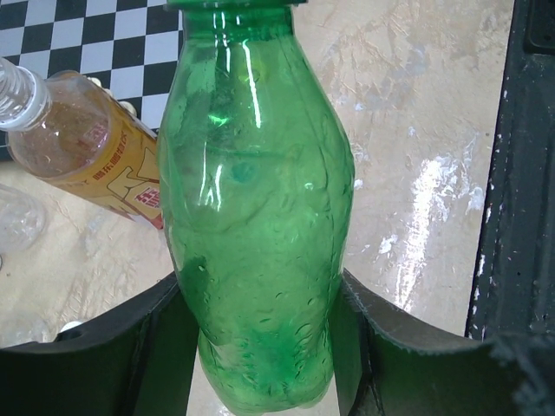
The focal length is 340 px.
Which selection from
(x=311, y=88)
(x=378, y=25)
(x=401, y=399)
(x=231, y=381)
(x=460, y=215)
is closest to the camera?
(x=401, y=399)

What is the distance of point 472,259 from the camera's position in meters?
0.275

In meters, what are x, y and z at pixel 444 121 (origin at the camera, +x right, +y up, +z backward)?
(0.147, 0.081, -0.306)

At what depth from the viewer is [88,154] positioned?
0.594 ft

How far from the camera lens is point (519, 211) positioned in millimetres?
276

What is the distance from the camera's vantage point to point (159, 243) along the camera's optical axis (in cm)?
31.3

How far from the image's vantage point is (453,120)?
0.305 meters

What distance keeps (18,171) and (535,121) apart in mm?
502

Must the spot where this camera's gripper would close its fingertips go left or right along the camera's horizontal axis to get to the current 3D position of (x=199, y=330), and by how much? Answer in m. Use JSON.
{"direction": "left", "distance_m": 0.024}

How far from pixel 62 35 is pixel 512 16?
1.504 ft

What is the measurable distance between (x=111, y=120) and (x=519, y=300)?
314 mm

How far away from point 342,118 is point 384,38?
0.314ft

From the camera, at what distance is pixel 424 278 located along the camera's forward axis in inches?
10.91

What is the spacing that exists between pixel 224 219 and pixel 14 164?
0.388 metres

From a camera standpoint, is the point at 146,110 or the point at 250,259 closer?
the point at 250,259

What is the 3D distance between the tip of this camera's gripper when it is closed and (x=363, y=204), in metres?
0.172

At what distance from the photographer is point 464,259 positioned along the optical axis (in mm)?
276

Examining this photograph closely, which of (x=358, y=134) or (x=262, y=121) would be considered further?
(x=358, y=134)

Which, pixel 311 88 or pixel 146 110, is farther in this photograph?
pixel 146 110

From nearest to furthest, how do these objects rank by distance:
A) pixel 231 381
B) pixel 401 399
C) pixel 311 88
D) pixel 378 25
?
pixel 401 399, pixel 311 88, pixel 231 381, pixel 378 25

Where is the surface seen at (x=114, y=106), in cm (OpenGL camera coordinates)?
(-10.1, 6.2, -20.0)

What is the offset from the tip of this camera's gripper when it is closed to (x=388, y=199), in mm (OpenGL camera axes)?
(100, 34, -148)

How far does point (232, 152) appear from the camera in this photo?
0.074m

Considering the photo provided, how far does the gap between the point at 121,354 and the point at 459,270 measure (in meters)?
0.273

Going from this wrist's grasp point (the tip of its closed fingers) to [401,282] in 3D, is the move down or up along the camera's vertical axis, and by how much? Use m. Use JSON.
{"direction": "down", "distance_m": 0.035}

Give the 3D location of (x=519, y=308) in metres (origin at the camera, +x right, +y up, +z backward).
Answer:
(0.183, -0.076, -0.259)

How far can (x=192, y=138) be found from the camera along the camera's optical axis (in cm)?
7.5
